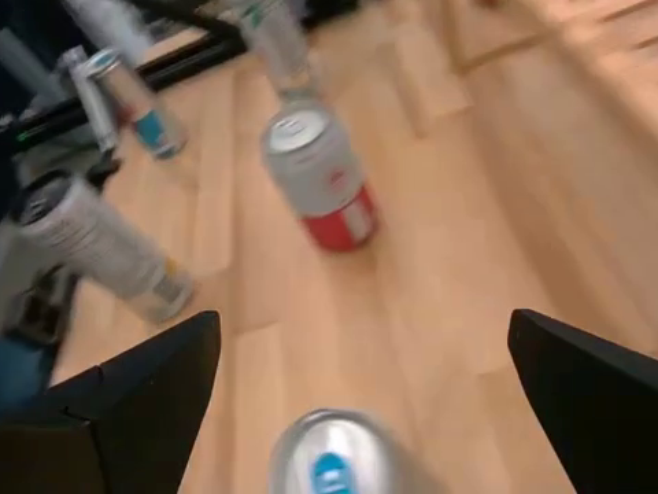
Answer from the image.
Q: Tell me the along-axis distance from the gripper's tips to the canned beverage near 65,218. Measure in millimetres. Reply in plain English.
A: The gripper's remaining advance to be level with the canned beverage near 65,218 is 203 mm.
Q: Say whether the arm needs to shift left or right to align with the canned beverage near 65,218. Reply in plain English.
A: Relative to the end effector, the canned beverage near 65,218 falls on the left.
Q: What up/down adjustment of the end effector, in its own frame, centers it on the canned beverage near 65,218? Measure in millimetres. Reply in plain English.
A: In the end effector's frame, the vertical correction needed to align with the canned beverage near 65,218 is 33 mm down.
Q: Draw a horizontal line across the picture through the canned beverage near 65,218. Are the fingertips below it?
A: Yes.
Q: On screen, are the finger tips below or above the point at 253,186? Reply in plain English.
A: The finger tips appear below the point at 253,186 in the picture.
